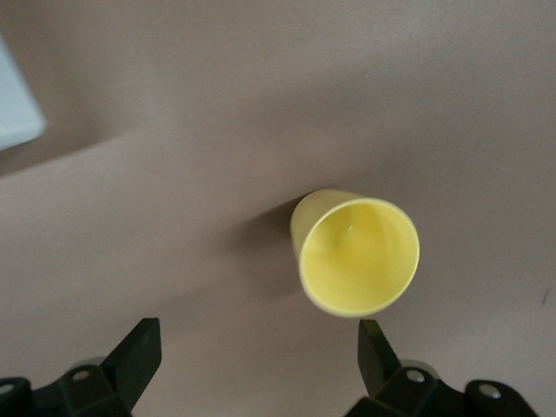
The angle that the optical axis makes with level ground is 73°.
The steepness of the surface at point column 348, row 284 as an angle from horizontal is 78°.
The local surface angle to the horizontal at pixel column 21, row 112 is 76°.
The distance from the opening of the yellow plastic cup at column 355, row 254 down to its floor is 7.6 cm.
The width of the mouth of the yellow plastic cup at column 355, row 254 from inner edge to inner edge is 7.2 cm.
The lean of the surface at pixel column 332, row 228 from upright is 89°.
